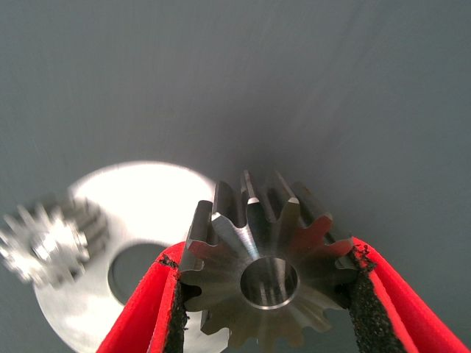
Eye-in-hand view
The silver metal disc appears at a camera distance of seven inches.
